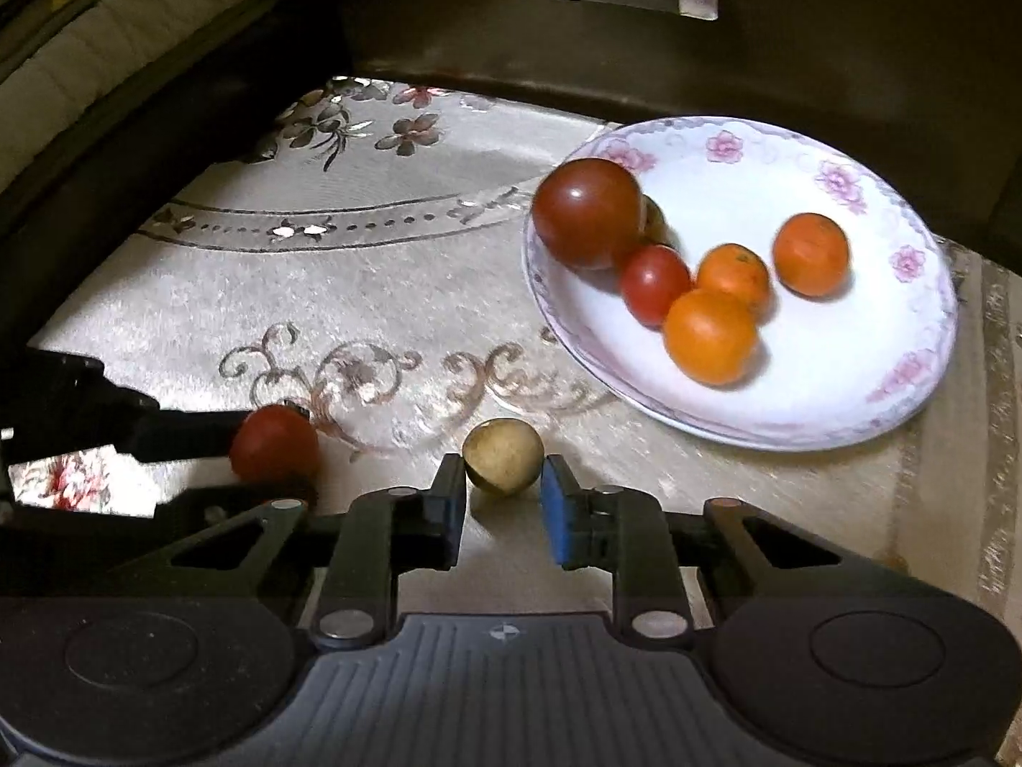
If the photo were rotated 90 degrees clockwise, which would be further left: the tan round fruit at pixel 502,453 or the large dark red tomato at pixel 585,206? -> the tan round fruit
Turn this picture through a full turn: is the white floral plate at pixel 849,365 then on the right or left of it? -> right
